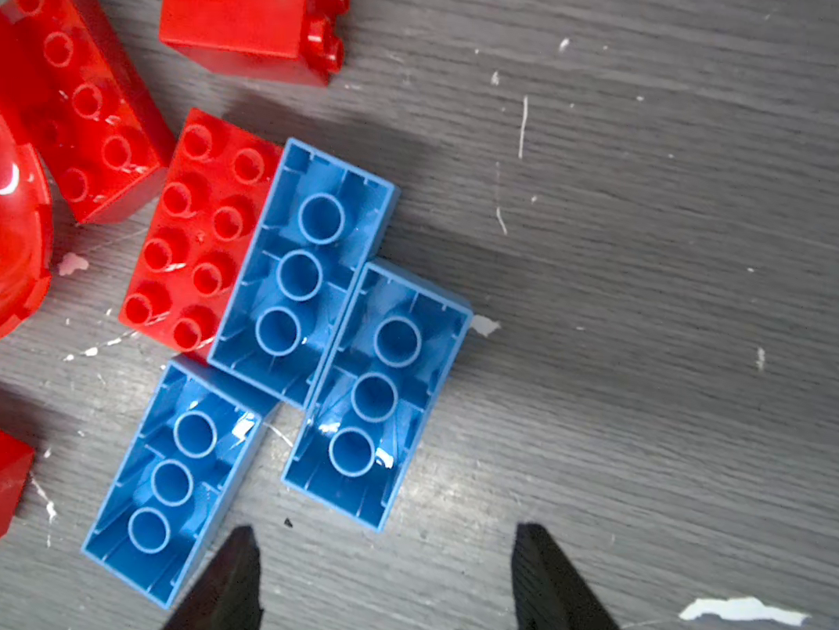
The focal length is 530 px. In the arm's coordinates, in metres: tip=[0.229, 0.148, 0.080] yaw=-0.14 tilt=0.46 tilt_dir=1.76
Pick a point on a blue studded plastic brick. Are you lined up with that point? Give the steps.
Blue studded plastic brick: pixel (405, 326)
Spot straight below the gripper: (439, 417)
Error right in the image ≈ -0.007 m
Error up in the image ≈ 0.030 m
Image right, in the arm's axes = (cos(yaw), sin(yaw)) = (cos(-0.14), sin(-0.14)) = (0.990, -0.140)
Image up, in the arm's axes = (-sin(yaw), cos(yaw)) = (0.140, 0.990)
Move = error right × image right + error up × image up = -0.007 × (0.990, -0.140) + 0.030 × (0.140, 0.990) = (-0.003, 0.031) m
Target = tip + move = (0.229, 0.148) + (-0.003, 0.031) = (0.226, 0.179) m
Length of the move = √((-0.003)² + 0.031²) = 0.031 m
Lined up (within 0.02 m)? 0.031 ≥ 0.02, so no
